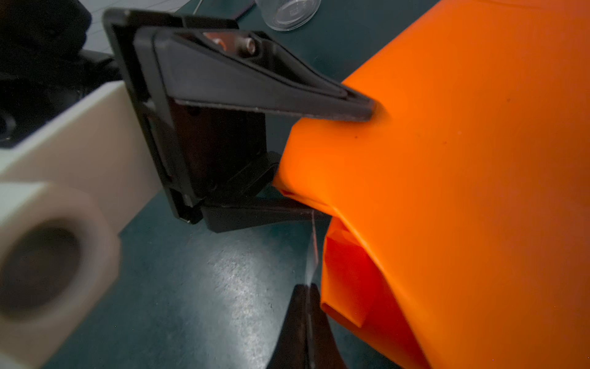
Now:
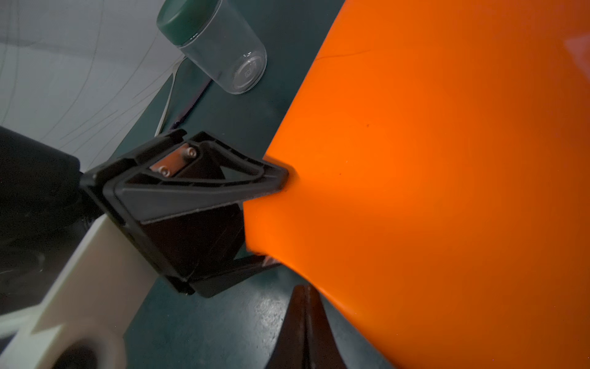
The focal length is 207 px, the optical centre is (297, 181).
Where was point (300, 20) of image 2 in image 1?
out of view
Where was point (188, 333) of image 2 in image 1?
[173, 265]
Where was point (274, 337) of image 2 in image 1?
on the gripper
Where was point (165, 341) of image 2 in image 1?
[143, 269]
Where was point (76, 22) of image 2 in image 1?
out of view
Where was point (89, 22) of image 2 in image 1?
out of view
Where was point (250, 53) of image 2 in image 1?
out of view
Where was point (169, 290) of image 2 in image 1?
[156, 218]
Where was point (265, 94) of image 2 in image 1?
[308, 40]
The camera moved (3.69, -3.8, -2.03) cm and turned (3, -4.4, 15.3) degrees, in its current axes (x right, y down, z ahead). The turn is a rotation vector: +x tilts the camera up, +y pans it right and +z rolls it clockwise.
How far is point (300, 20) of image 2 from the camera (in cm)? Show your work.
Match in image 1: out of view, so can't triangulate
Depth ~ 31.4 cm
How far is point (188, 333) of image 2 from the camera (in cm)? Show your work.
Match in image 1: (173, 265)
Lens distortion: small, but non-square pixels can throw off triangulation
Depth ~ 21.3 cm
